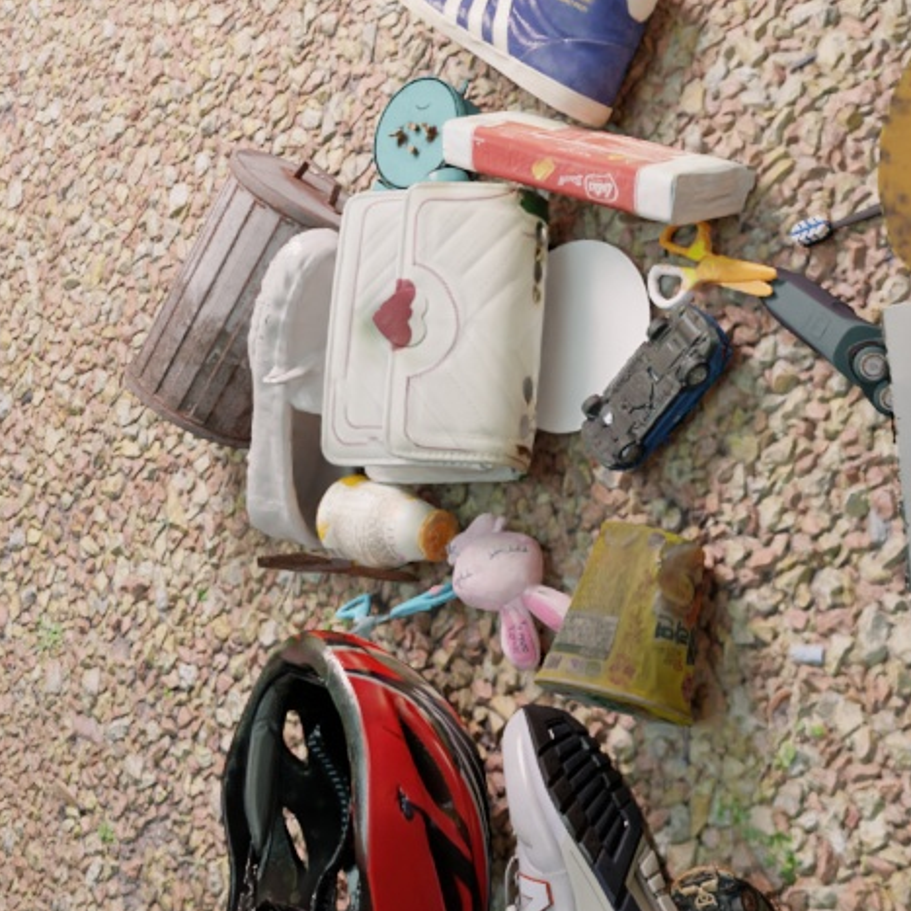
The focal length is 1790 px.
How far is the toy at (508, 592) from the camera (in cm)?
119.2
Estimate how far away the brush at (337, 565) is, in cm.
122.4
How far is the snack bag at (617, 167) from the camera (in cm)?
120.9
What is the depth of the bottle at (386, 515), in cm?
126.5
